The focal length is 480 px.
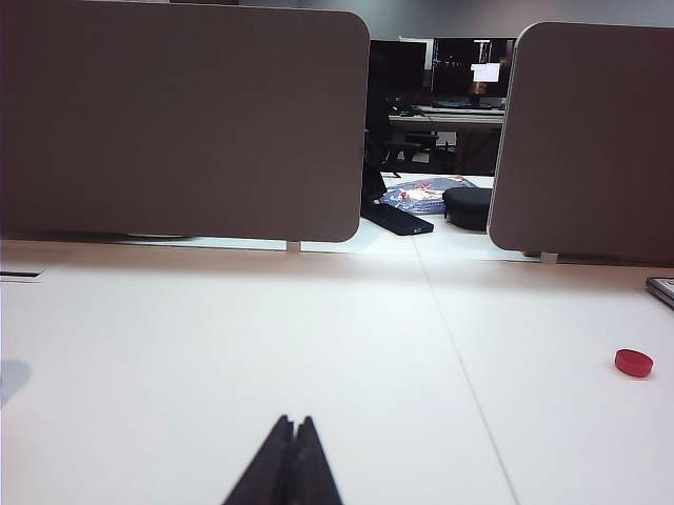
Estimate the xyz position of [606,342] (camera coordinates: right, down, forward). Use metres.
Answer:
(0.286, 0.100, 0.524)

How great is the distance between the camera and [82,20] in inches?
24.15

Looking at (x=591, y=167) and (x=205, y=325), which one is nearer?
(x=205, y=325)

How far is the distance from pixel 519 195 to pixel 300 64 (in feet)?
1.18

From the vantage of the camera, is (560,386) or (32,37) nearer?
(560,386)

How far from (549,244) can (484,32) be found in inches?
126.00

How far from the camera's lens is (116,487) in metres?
0.32

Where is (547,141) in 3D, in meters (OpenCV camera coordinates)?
(0.282, -0.152, 0.665)

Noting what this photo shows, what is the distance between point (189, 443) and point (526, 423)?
0.27 m

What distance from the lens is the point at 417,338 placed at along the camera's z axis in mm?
515

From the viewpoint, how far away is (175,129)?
664 millimetres

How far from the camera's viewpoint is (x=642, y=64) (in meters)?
0.62

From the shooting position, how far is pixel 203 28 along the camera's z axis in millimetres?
612

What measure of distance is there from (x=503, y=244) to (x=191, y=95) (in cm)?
49.8

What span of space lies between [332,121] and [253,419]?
1.355 ft

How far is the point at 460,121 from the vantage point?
268.2cm

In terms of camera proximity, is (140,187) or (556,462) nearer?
(556,462)

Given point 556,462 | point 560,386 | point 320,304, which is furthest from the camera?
point 320,304

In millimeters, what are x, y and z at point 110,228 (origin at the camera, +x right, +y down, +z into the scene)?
(-353, -34, 729)

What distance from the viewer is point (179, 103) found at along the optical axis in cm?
65.0

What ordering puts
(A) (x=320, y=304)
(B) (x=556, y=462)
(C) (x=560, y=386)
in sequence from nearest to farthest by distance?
(B) (x=556, y=462) → (C) (x=560, y=386) → (A) (x=320, y=304)

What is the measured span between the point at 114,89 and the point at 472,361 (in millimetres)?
570

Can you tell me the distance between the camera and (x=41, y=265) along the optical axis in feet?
2.17
